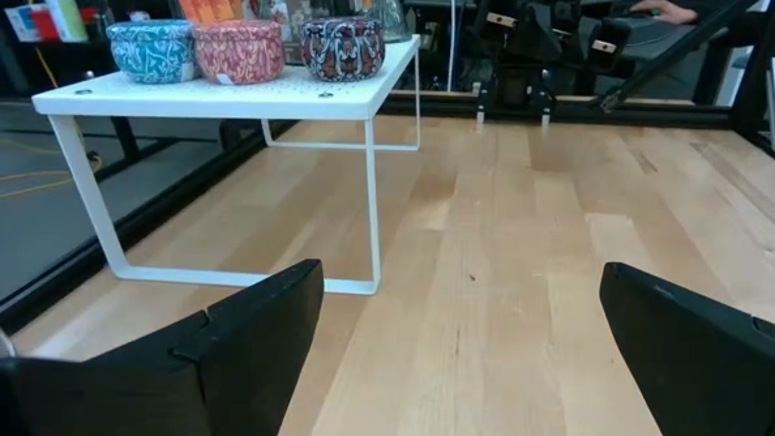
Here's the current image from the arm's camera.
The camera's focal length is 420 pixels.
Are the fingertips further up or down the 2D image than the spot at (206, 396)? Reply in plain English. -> In the 2D image, the fingertips appear further up.
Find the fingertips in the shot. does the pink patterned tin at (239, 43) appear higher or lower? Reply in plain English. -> In the shot, the pink patterned tin at (239, 43) appears higher than the fingertips.
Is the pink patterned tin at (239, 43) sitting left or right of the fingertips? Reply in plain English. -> To grasp the pink patterned tin at (239, 43), the jaws have to slide left.
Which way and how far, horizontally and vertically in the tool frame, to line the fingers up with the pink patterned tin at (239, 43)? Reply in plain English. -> Aligning the claw with the pink patterned tin at (239, 43) in the gripper's frame takes 137 mm left and 62 mm up.
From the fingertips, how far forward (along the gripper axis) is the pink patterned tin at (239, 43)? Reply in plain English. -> The approach depth from the fingertips to the pink patterned tin at (239, 43) is about 215 mm.
